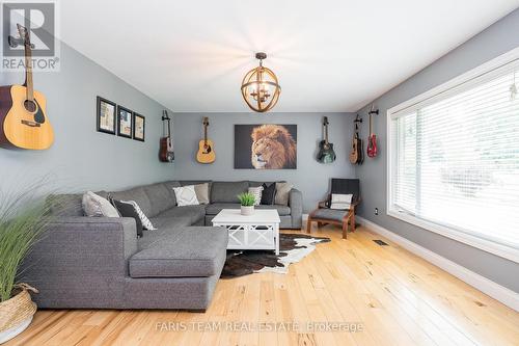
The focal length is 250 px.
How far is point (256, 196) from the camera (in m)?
4.60
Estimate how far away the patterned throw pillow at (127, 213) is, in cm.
234.2
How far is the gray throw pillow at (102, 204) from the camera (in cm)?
205.5
